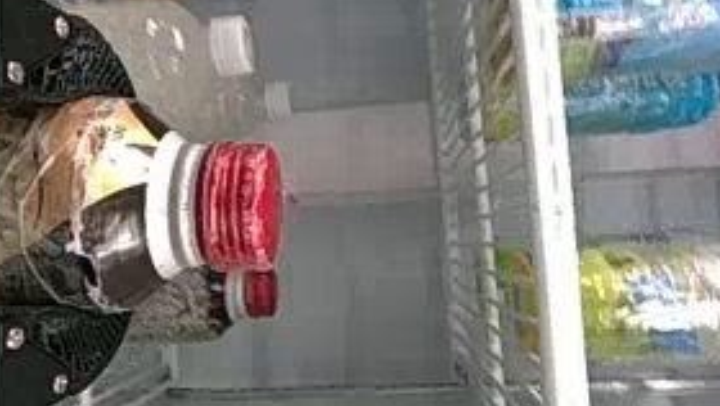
Pick the nearer of the spot at pixel (127,78) and the spot at pixel (469,8). Tell me briefly. Going with the spot at pixel (127,78).
Let me know the depth of the spot at pixel (248,8). Tell me briefly. Maybe 58.1 cm.
Using depth, how far is the spot at pixel (469,8) from the spot at pixel (618,52)? Tell me briefly. They're about 12.6 cm apart.
Say whether the spot at pixel (700,384) is located less than 72 cm from the camera that shot this. Yes
